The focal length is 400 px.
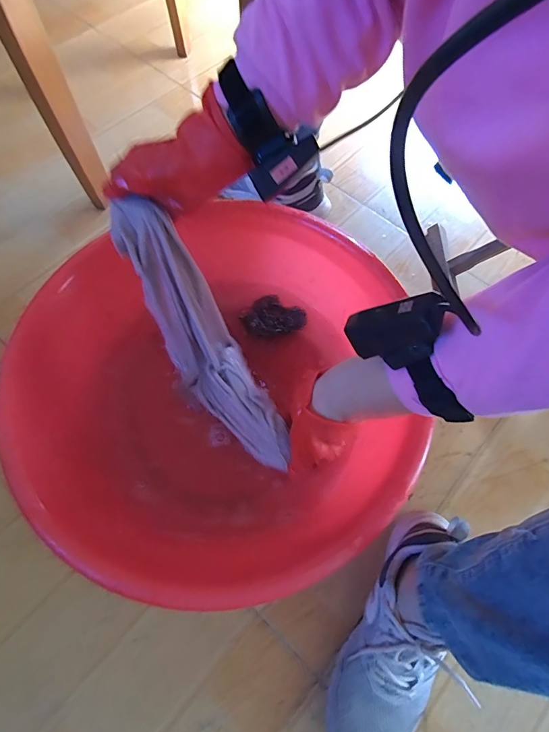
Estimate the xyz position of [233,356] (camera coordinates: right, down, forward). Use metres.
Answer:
(-0.054, -0.013, 0.528)

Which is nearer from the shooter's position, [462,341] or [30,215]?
[462,341]

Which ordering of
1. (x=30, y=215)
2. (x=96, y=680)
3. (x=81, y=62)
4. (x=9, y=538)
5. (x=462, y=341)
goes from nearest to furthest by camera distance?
(x=462, y=341) → (x=96, y=680) → (x=9, y=538) → (x=30, y=215) → (x=81, y=62)

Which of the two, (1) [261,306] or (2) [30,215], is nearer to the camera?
(1) [261,306]

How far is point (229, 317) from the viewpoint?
0.641m

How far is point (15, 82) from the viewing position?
36.34 inches

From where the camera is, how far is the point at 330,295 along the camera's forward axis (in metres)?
0.549

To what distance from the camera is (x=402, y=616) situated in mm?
387

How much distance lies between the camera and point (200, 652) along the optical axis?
457 mm

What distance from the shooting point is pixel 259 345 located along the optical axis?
0.582 meters

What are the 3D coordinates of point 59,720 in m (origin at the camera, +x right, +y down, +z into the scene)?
(-0.233, 0.384, 0.433)

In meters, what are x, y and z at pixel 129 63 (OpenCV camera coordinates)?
(-0.327, -0.685, 0.902)

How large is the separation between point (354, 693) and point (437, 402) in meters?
0.318

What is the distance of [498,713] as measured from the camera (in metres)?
0.427

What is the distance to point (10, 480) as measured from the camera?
388mm

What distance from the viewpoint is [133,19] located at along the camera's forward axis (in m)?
0.977

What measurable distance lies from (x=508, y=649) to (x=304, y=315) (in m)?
0.432

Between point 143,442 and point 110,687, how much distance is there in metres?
0.270

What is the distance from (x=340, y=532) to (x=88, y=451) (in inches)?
12.11

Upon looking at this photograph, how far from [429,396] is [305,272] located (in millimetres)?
317

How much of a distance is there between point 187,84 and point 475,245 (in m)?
0.719

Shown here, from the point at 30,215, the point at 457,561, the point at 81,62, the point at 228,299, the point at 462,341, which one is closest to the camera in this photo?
the point at 462,341

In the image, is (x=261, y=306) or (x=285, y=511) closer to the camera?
(x=285, y=511)
